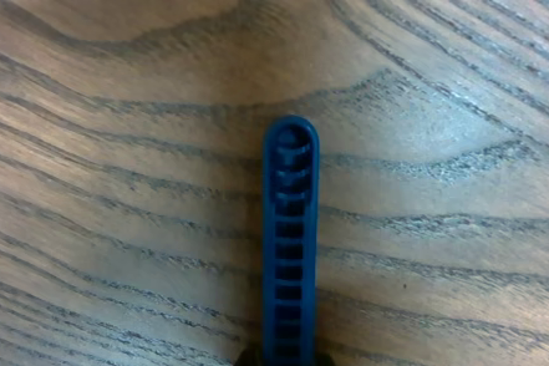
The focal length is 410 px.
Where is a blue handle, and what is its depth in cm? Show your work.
Pixel: (291, 147)
Opposite edges: (263, 281), (314, 282)
Size in pixels = √((314 − 263)² + (282 − 281)²) = 51 px
True size ≈ 1.1 cm
Depth = focal length × true size / size in pixels = 410 × 1.1 / 51 = 8.8 cm
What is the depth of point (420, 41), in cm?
8.2
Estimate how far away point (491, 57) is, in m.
0.08
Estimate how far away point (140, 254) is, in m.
0.09
